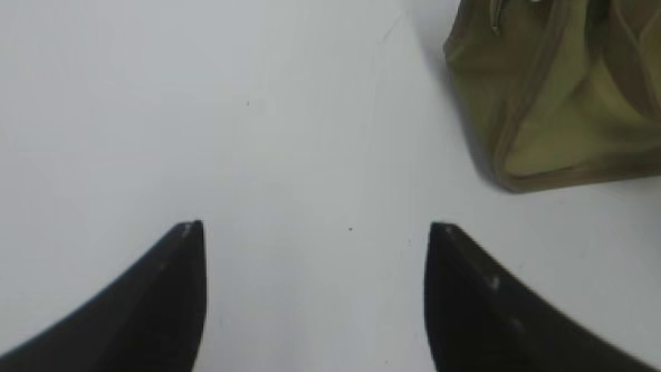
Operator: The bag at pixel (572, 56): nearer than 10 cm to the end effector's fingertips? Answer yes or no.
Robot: no
